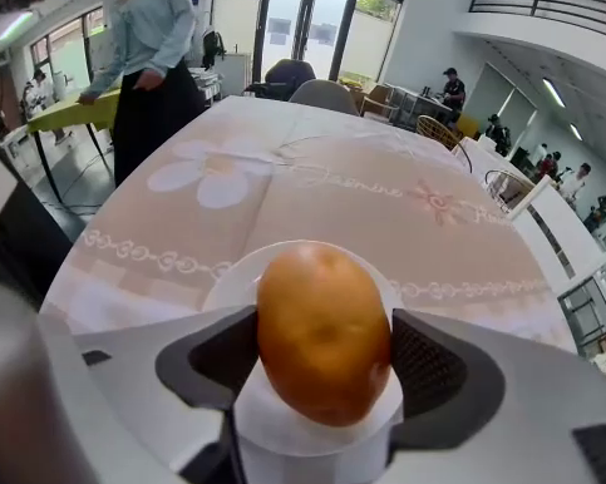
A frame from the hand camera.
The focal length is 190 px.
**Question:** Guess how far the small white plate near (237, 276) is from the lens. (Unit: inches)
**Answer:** About 5.6 in.

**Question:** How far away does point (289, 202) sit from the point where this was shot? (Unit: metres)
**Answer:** Roughly 0.210 m.

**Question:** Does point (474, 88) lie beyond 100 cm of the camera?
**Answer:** Yes

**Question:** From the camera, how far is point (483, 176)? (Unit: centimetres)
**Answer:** 105.1 cm from the camera.

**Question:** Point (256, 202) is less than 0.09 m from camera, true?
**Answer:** No

